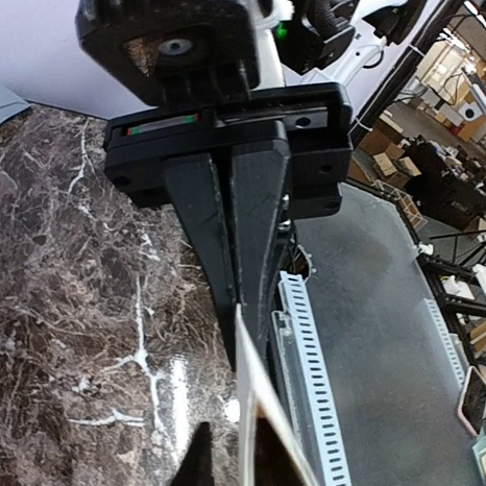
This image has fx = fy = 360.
* **TCP to the marble along tool axis:** 0.17 m
* **the marble lateral offset from jaws:** left by 0.16 m
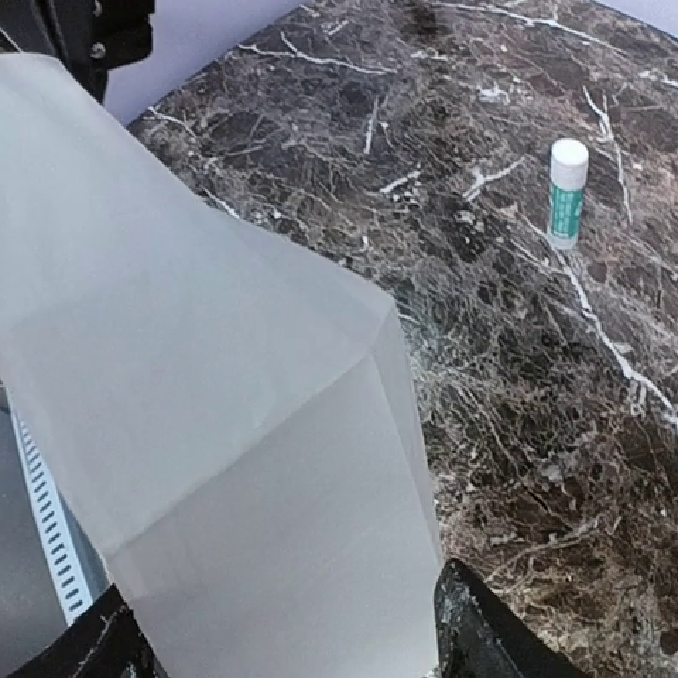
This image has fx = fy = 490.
* **TCP to the marble along tool axis:** 0.41 m
* **the small white bottle lateral offset from jaws:** right by 0.16 m
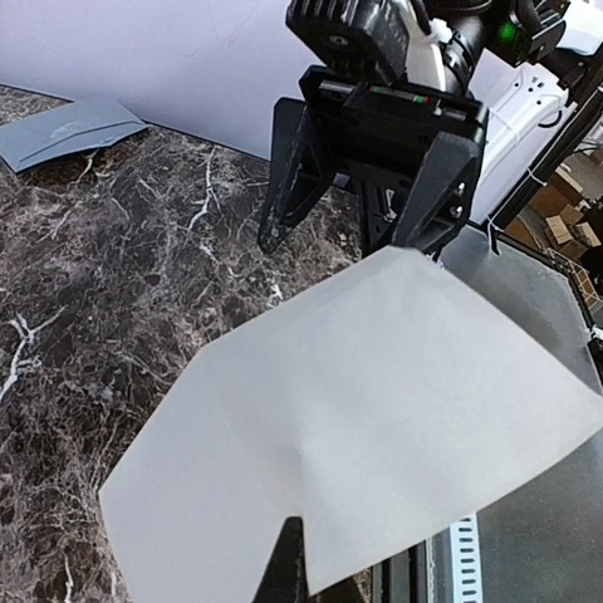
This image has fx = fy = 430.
* **TCP to the marble along tool axis:** 0.29 m
* **the marble lateral offset from jaws:** left by 0.22 m
